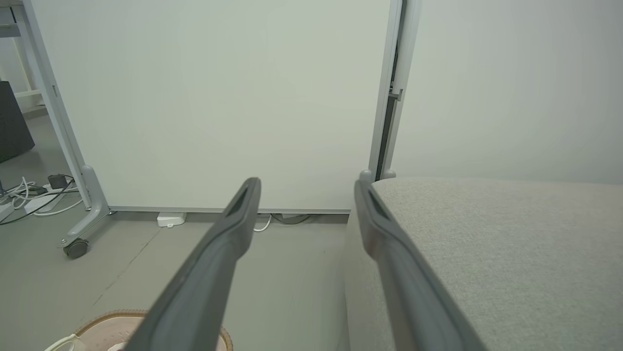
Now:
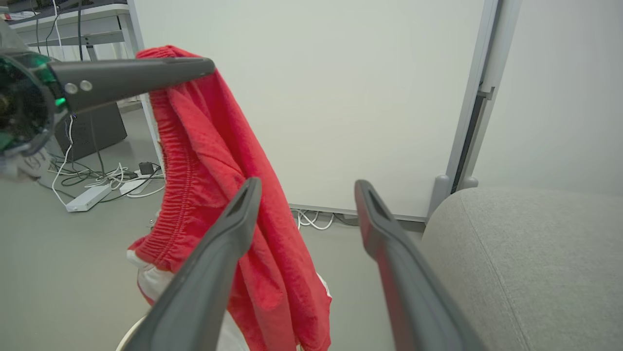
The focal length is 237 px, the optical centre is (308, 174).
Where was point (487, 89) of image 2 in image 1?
[397, 91]
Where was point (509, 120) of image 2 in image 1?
[417, 118]
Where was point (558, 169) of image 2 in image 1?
[458, 158]
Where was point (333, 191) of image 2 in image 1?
[268, 191]
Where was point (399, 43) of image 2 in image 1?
[317, 48]
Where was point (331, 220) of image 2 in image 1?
[268, 221]
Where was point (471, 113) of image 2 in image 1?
[385, 112]
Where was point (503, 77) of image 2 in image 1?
[408, 80]
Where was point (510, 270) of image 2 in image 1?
hidden
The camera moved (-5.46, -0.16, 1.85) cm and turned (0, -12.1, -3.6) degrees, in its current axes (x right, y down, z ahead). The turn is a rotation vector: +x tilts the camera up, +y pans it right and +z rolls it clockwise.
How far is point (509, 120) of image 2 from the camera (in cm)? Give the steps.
Same point in image 1: (417, 118)
Lens distortion: too large to triangulate
Depth ≈ 60.6 cm
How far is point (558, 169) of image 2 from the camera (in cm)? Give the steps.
Same point in image 1: (458, 158)
Lens distortion: too large to triangulate
Depth ≈ 62.8 cm
